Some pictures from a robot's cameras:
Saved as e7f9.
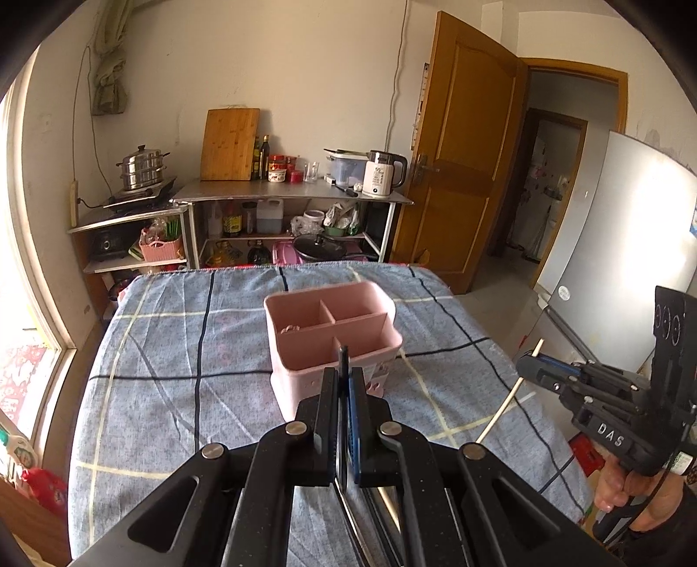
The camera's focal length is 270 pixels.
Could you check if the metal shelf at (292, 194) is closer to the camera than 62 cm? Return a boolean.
False
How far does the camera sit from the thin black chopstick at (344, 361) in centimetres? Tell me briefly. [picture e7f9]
Roughly 12.4 cm.
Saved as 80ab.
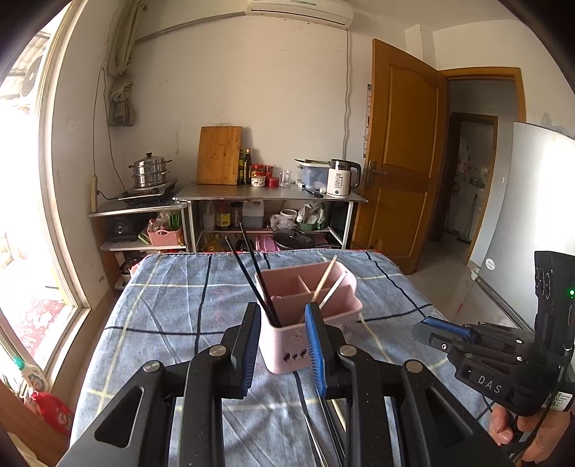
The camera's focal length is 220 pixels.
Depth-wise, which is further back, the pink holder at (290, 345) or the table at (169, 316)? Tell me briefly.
I'd go with the table.
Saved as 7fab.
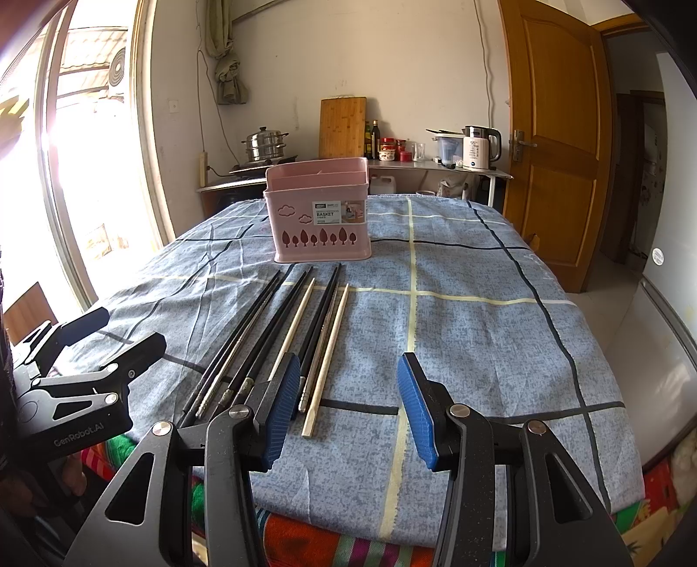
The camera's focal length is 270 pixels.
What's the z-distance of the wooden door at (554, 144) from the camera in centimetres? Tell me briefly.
Roughly 98.1 cm from the viewpoint.
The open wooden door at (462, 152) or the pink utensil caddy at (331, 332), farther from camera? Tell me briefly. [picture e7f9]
The open wooden door is further away.
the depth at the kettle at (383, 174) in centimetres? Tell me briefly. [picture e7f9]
The depth is 124.2 cm.
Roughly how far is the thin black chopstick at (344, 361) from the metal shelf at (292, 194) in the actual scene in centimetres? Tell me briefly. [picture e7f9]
The distance is about 119.7 cm.
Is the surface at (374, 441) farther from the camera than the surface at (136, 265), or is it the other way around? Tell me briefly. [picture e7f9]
The surface at (136, 265), by depth.
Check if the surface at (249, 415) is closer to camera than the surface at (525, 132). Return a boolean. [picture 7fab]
True
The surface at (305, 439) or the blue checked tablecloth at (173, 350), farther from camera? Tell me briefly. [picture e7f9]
My answer is the blue checked tablecloth at (173, 350).
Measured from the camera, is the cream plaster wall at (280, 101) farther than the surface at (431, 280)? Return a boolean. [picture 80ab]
False
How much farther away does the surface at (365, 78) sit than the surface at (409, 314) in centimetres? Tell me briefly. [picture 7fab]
Around 105.8 cm, I think.
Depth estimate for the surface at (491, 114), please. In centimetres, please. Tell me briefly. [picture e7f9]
Depth: 125.7 cm.
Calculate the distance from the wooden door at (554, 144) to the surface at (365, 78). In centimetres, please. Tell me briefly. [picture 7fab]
122.7 cm or so.
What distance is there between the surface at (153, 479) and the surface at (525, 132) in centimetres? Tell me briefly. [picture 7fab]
Just about 166.5 cm.
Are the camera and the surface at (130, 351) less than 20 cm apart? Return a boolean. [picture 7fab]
True
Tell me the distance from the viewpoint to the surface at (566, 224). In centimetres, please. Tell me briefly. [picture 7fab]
Estimated at 120.3 cm.
